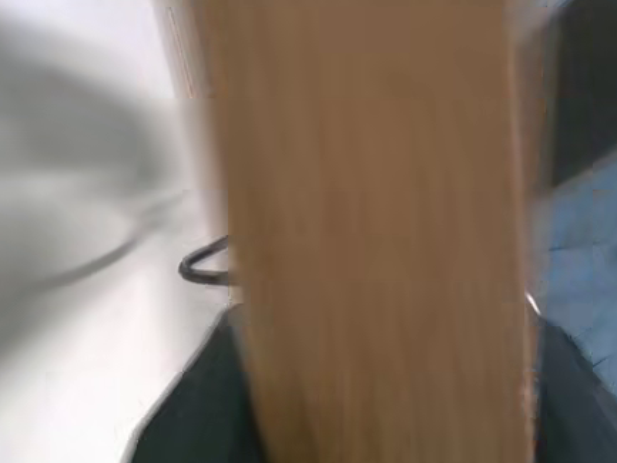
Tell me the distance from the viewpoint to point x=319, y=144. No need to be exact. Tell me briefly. Its depth is about 6cm.
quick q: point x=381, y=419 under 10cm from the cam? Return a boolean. True
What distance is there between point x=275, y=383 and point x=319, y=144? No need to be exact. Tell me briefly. Around 3cm.
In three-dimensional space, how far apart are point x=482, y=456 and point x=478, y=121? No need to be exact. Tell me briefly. About 4cm, straight-line.
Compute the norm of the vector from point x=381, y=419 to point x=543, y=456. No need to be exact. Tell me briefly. I'd say 2cm.
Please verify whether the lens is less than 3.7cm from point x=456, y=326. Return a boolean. False
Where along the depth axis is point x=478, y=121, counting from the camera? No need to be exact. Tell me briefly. The depth is 6cm.
